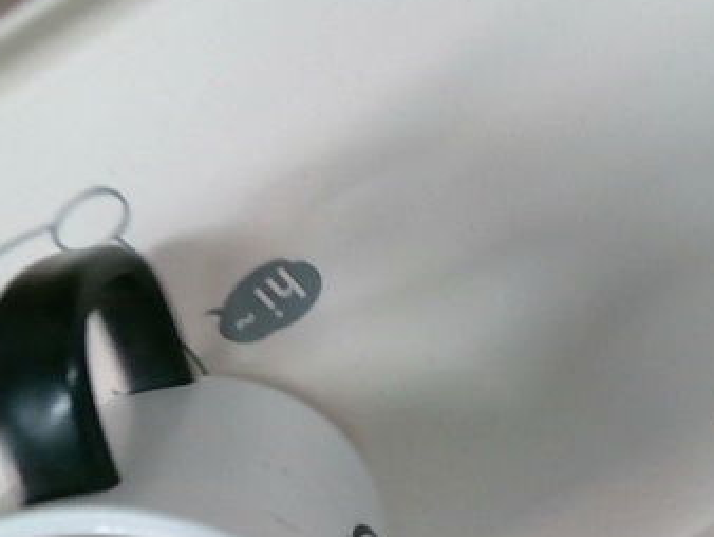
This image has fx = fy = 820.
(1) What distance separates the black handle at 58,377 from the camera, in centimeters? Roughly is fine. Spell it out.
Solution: Twelve centimetres
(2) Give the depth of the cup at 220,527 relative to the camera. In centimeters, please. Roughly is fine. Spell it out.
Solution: Twelve centimetres
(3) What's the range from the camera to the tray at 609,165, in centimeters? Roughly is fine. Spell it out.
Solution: Twenty centimetres
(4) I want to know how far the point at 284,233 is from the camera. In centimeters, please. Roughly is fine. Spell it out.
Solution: Twenty centimetres
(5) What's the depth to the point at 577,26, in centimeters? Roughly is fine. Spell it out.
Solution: Twenty centimetres
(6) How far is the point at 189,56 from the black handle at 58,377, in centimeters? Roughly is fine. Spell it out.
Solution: Ten centimetres
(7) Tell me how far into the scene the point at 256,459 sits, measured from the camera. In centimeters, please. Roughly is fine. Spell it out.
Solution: Sixteen centimetres
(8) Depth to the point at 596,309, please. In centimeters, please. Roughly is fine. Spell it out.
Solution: Twenty-one centimetres
